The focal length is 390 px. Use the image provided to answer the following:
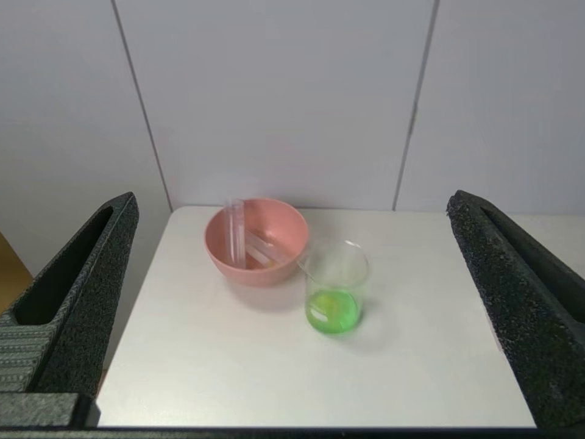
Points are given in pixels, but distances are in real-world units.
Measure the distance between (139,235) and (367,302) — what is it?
475mm

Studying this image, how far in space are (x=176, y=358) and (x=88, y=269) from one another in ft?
1.536

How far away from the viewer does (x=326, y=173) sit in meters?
0.657

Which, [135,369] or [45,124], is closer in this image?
[135,369]

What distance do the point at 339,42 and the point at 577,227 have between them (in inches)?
19.36

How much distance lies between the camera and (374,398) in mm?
472

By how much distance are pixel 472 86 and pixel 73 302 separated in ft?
1.924

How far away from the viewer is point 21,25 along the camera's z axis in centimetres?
48.7

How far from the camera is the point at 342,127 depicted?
0.595 meters

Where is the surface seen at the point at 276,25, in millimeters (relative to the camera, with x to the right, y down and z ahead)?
(-20, -247, 496)

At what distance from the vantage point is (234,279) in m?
0.548

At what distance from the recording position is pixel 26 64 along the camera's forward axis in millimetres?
525

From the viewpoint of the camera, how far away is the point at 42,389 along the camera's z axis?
63 millimetres

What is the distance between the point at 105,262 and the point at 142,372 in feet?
1.529

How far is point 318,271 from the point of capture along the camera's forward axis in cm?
56.6

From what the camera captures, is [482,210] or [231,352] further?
[231,352]

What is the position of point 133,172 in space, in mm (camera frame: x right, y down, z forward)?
(-278, -82, 664)

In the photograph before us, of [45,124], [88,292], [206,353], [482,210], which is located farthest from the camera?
[45,124]

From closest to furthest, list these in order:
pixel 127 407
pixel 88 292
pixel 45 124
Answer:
pixel 88 292 → pixel 127 407 → pixel 45 124

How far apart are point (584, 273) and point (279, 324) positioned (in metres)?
0.450

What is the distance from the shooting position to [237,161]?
64.6 cm

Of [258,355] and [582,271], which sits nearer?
[258,355]

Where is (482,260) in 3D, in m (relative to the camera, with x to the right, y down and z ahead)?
(0.049, 0.011, 0.107)
